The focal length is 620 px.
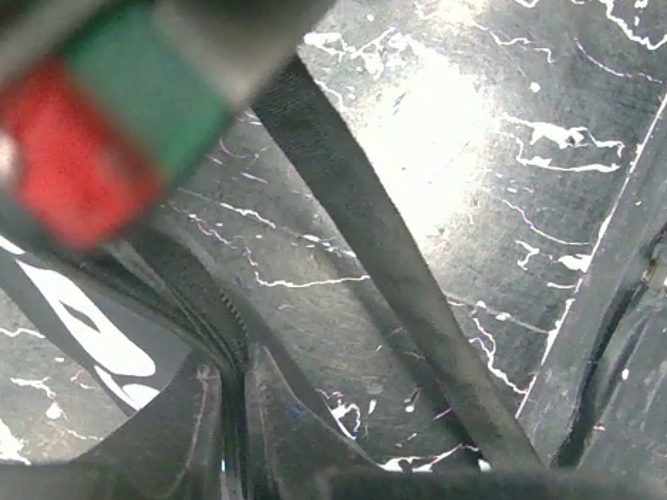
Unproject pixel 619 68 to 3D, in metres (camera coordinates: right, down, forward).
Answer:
(0.116, -0.075, 0.276)

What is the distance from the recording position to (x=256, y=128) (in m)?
0.255

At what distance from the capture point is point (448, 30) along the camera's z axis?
263mm

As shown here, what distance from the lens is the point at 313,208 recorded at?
0.864 ft

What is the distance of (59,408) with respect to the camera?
0.257m

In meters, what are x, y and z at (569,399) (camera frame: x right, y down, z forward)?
(0.107, 0.069, 0.297)

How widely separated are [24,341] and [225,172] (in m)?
0.114

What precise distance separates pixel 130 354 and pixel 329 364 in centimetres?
8.7

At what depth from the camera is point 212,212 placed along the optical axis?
25.7 centimetres

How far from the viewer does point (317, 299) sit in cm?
26.9

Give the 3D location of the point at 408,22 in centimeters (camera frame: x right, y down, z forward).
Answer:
(2.9, -9.2, 26.0)

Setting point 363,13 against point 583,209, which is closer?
point 363,13

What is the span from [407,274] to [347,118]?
0.233ft

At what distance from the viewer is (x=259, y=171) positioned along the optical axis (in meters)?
0.258

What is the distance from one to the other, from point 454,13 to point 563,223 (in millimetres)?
100

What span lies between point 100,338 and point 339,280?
0.104 metres

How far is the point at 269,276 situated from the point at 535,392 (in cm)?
13.2

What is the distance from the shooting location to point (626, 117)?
0.279 m

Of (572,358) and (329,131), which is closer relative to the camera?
(329,131)

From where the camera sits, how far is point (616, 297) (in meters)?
0.294
